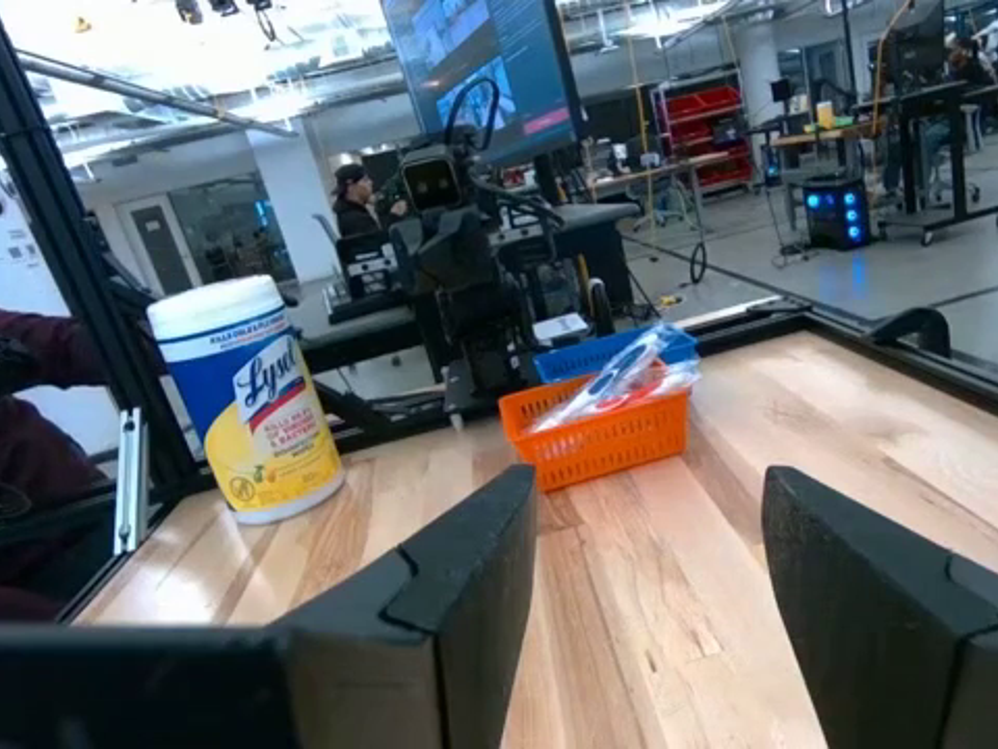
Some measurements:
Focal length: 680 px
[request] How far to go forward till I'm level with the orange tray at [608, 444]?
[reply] 380 millimeters.
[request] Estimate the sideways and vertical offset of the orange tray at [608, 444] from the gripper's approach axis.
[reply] Right 5 millimeters / down 178 millimeters.
